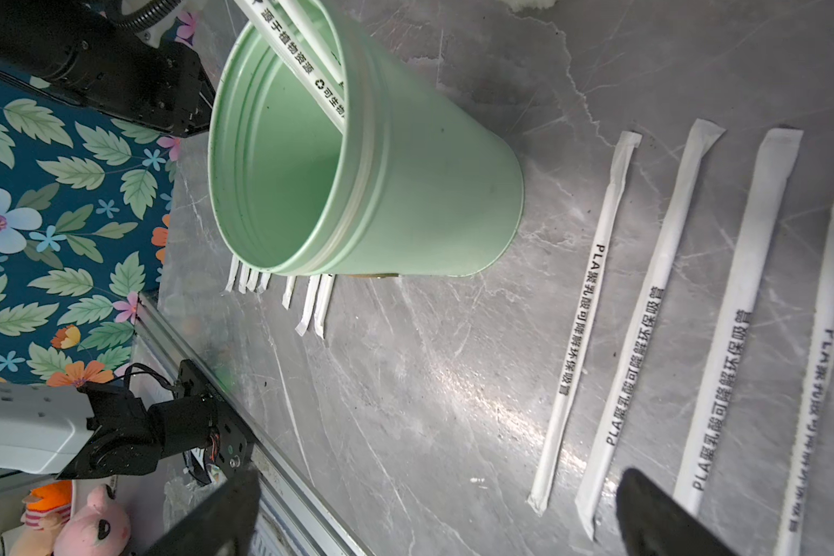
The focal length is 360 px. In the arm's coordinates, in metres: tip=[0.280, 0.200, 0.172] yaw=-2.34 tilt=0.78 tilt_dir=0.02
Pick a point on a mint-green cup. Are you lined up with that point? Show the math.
Mint-green cup: pixel (394, 198)
Where the gripper would land if lowered straight down: (577, 385)
Gap right in the image ≈ -0.040 m
Gap up in the image ≈ 0.086 m
Image right, in the arm's axes = (cos(yaw), sin(yaw)) = (cos(-2.34), sin(-2.34)) = (-0.696, -0.718)
Image up, in the arm's axes = (-sin(yaw), cos(yaw)) = (0.718, -0.696)
Move = gap right · image right + gap up · image up = -0.040 · (-0.696, -0.718) + 0.086 · (0.718, -0.696) = (0.090, -0.031) m
New position = tip + move = (0.280, 0.200) + (0.090, -0.031) = (0.370, 0.169) m
Distance to move = √(0.090² + (-0.031)²) = 0.095 m
Lined up (within 0.02 m)? 0.095 ≥ 0.02, so no
